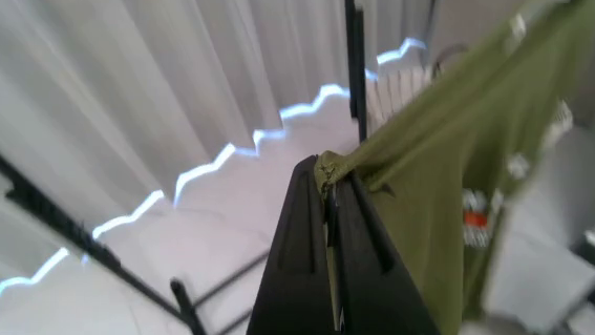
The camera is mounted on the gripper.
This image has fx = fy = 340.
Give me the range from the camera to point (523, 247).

1.09 m

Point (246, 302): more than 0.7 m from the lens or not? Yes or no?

yes

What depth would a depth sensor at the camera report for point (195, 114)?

1.39 m

